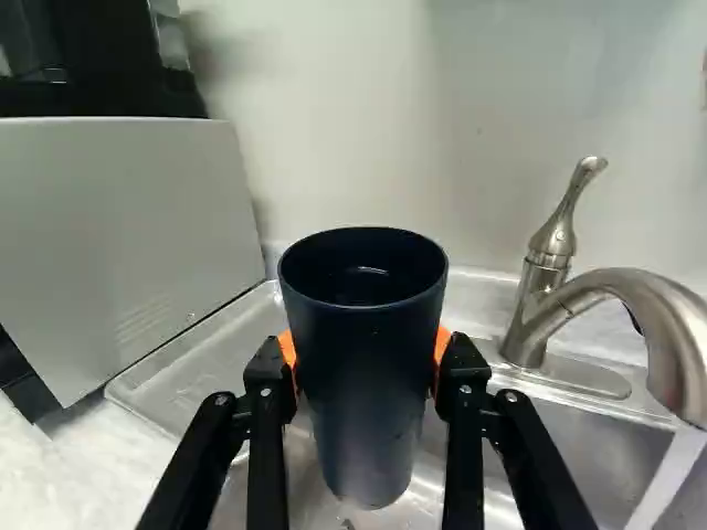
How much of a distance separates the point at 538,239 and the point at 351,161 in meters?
0.312

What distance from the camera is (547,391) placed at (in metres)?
0.332

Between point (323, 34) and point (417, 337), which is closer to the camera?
point (417, 337)

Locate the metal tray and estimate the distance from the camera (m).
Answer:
[181,370], 0.377 m

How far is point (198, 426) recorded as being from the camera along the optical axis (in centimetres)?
10.7

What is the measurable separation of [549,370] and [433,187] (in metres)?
0.310

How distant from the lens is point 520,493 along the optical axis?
0.097 metres

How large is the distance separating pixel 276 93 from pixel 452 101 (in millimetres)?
298

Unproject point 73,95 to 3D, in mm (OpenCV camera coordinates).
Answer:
(-313, -194, 270)

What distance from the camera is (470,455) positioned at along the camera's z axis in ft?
0.314

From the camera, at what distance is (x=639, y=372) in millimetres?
352

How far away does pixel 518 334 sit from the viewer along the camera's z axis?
1.107ft

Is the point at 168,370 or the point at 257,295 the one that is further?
the point at 257,295

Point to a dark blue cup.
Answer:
[363,403]

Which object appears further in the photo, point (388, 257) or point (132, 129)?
point (132, 129)

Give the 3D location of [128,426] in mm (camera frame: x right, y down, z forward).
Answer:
(-274, 177, 302)

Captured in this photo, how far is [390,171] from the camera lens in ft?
1.441

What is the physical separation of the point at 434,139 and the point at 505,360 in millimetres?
335

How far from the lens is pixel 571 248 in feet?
0.938
